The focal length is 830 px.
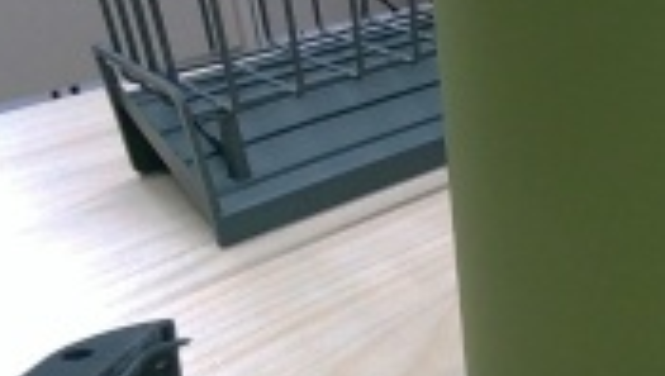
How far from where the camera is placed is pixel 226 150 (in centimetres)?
33.9

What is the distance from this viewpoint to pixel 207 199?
1.045 ft

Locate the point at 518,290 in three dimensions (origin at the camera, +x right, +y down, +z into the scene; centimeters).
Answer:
(2.6, 1.4, 11.2)

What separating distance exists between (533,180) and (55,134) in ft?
1.322

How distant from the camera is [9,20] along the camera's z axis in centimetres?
164.2

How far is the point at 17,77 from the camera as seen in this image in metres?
1.685

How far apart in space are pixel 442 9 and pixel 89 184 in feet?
1.034

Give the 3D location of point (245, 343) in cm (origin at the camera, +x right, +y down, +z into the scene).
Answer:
(-2.6, 4.9, 26.3)

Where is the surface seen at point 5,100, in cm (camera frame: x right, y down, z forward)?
(-57.6, -15.0, 169.1)

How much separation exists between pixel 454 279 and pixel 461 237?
15.9 cm

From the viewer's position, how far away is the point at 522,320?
11.4cm

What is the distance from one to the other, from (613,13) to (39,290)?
26.8cm

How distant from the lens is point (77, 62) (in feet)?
5.654

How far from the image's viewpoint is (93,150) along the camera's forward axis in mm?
444

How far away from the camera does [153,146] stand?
37.0 cm

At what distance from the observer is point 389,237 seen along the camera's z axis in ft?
1.031

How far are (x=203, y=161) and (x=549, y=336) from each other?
21.5 centimetres
